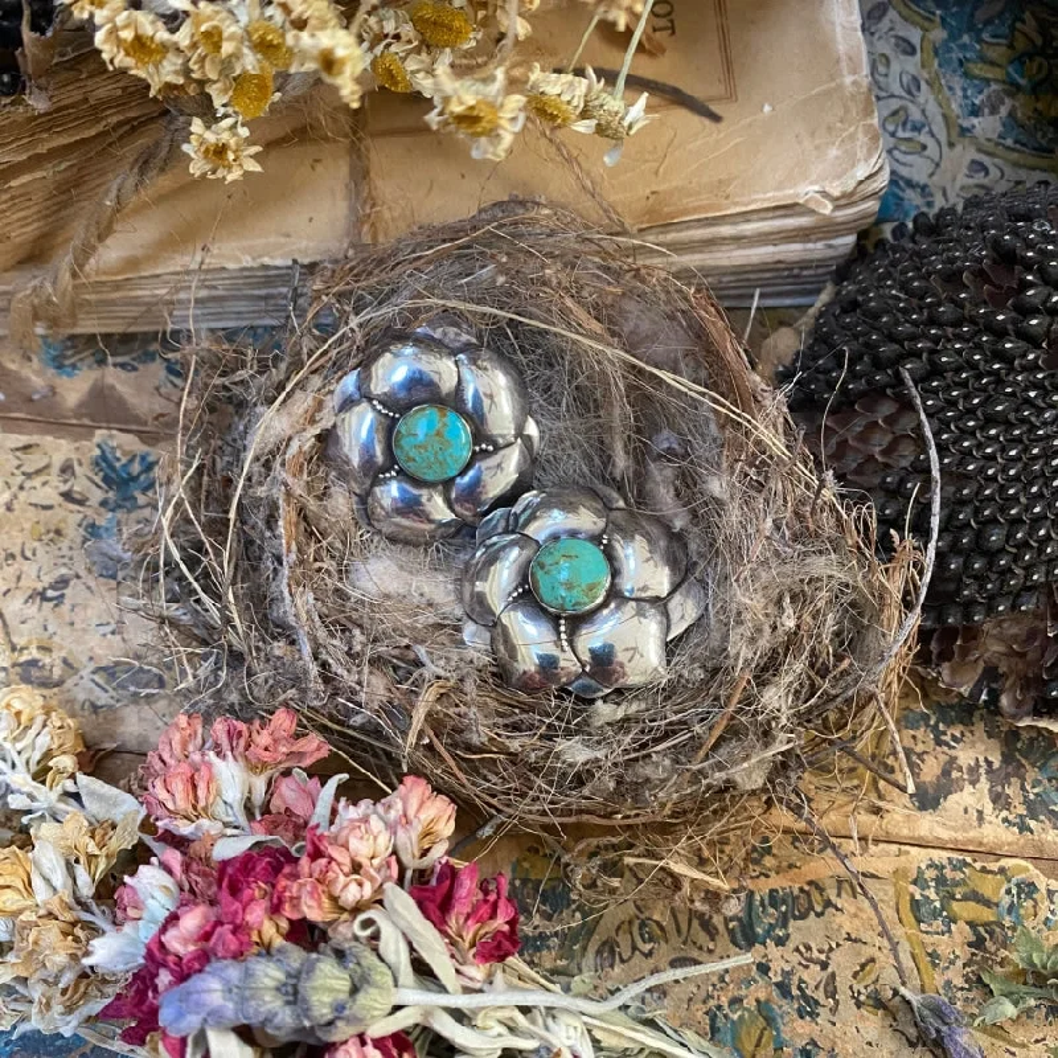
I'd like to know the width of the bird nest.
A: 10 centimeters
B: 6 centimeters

A: 10 centimeters

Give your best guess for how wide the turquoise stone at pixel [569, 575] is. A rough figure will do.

1 centimeter

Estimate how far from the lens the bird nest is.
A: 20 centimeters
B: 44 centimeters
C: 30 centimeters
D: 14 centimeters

A: 20 centimeters

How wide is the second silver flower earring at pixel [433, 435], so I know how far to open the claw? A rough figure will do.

3 centimeters

